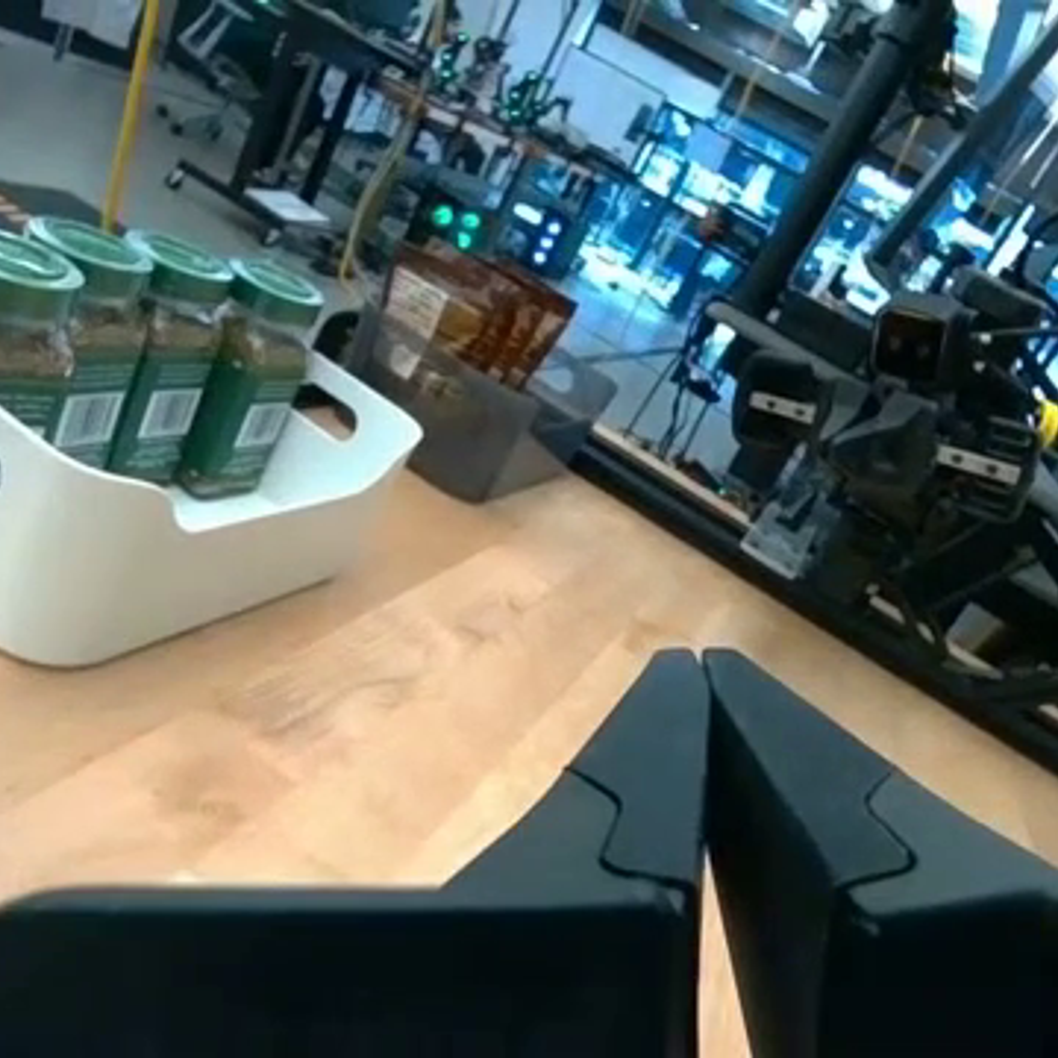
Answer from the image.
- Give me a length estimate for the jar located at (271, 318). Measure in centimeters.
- It comes to about 11 cm.
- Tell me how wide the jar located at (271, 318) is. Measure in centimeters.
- Best guess: 4 cm.
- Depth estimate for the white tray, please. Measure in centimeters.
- Roughly 29 cm.
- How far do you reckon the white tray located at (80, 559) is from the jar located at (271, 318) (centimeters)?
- Straight line: 17 cm.
